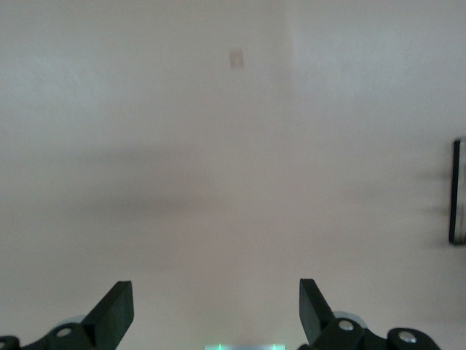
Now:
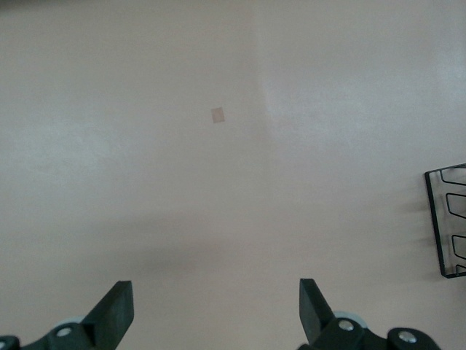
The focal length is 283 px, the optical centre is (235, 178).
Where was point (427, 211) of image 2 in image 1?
[448, 180]
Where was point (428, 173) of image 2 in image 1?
[459, 140]
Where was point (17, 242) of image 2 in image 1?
[14, 188]
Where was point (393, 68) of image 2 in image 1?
[447, 14]
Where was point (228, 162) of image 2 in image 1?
[245, 114]
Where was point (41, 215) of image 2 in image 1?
[37, 161]
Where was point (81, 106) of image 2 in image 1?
[76, 36]
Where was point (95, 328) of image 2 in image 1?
on the gripper
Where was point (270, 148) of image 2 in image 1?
[293, 101]
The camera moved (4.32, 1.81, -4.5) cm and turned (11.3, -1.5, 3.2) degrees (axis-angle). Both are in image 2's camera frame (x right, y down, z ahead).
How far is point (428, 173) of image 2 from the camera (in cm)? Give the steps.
In image 1: (459, 140)
Lens distortion: small
Without the rotation = (459, 140) rotated by (-11.3, 1.5, -3.2) degrees = (468, 183)
Parallax in x = 468 - 428 = 40 px
Pixels from centre = 468 - 235 = 233 px
Depth = (focal length * move right - pixels from centre * move ahead) / parallax = (283 * 4.32 - 233 * (-4.5)) / 40 = (1222.56 - (-1048.5)) / 40 = 2271.06 / 40 = 56.8 cm
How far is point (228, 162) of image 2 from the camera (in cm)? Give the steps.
In image 1: (245, 114)
Lens distortion: small
Without the rotation = (245, 114) rotated by (-11.3, 1.5, -3.2) degrees = (250, 170)
Parallax in x = 250 - 228 = 22 px
Pixels from centre = 250 - 235 = 15 px
Depth = (focal length * move right - pixels from centre * move ahead) / parallax = (283 * 4.32 - 15 * (-4.5)) / 22 = (1222.56 - (-67.5)) / 22 = 1290.06 / 22 = 58.6 cm
